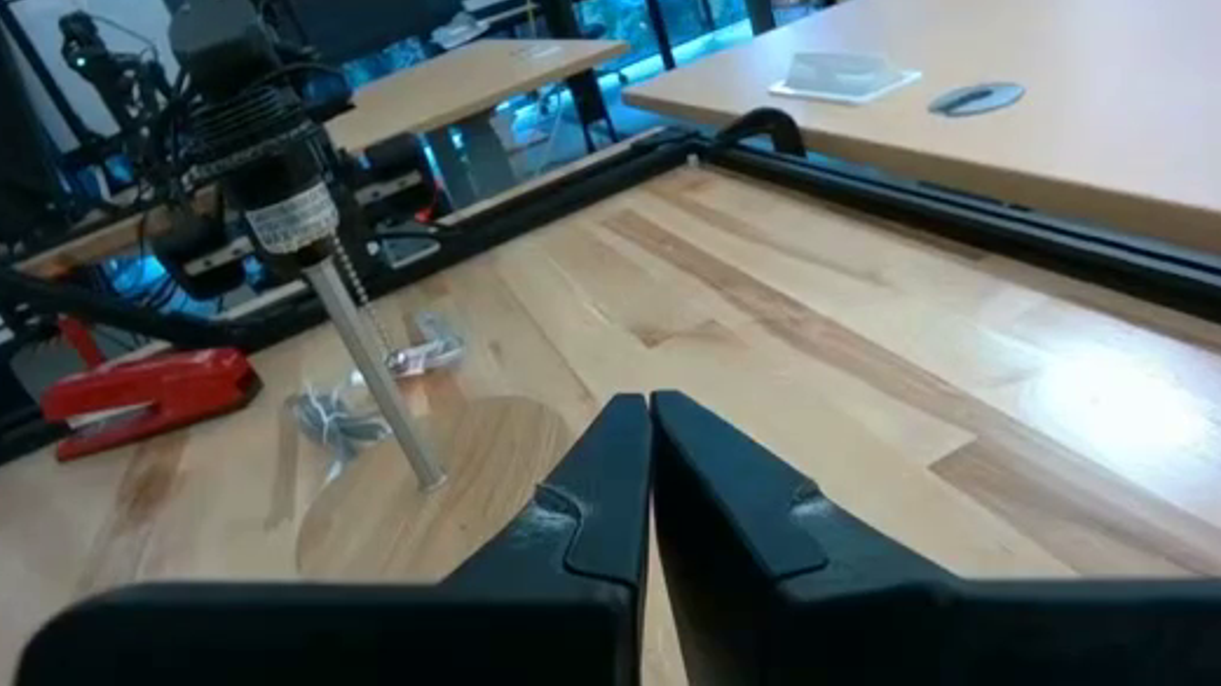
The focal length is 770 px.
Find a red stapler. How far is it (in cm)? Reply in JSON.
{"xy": [176, 387], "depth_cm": 60.1}
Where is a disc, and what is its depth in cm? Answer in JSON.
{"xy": [385, 532], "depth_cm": 34.2}
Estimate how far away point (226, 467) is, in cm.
52.5
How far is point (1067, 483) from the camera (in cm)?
28.7
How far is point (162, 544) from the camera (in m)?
0.46
